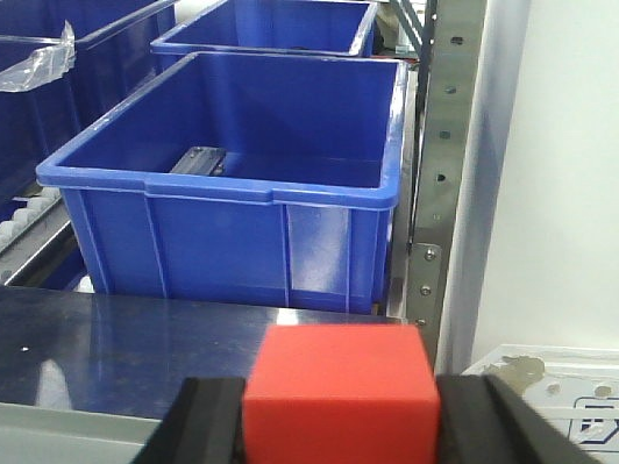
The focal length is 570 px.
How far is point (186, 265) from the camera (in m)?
0.610
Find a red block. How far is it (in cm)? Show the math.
Position in the image: (341, 412)
Opposite edges: (244, 440), (435, 442)
Apparent size = sqrt((435 - 244)^2 + (442 - 440)^2) = 191 px
Physical size ≈ 3.1 cm
Distance from the camera = focal length * physical size / apparent size = 570 * 3.1 / 191 = 9.3 cm
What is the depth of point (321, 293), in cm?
60.8
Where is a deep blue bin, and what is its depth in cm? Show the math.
Position in the image: (286, 229)
Opposite edges: (40, 166), (398, 188)
Apparent size = sqrt((398 - 40)^2 + (188 - 166)^2) = 359 px
Physical size ≈ 34.9 cm
Distance from the camera = focal length * physical size / apparent size = 570 * 34.9 / 359 = 55.4 cm
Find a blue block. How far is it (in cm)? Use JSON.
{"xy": [320, 28], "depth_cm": 129.8}
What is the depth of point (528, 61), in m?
0.695
